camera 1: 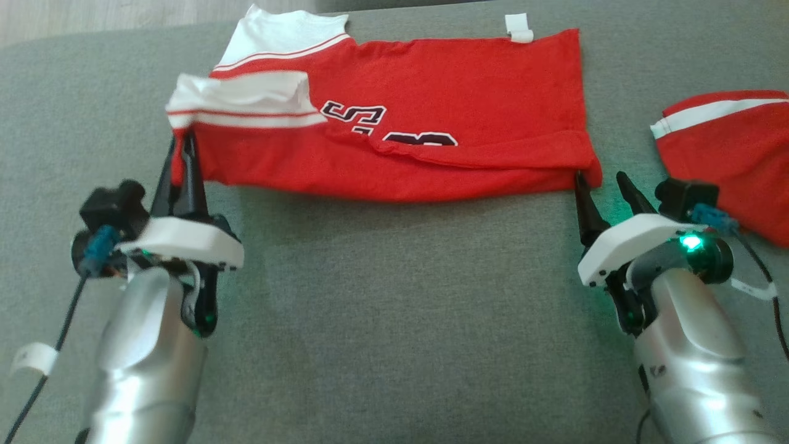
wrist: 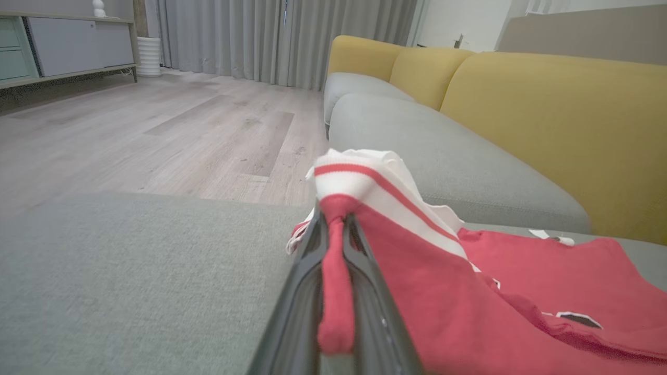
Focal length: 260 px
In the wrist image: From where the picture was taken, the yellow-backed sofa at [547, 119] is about 30 inches away.
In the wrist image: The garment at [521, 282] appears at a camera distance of 9 inches.
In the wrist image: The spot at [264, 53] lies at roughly 126 inches from the camera.
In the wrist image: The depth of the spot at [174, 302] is 7 inches.
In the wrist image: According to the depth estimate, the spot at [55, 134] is 46 inches from the camera.
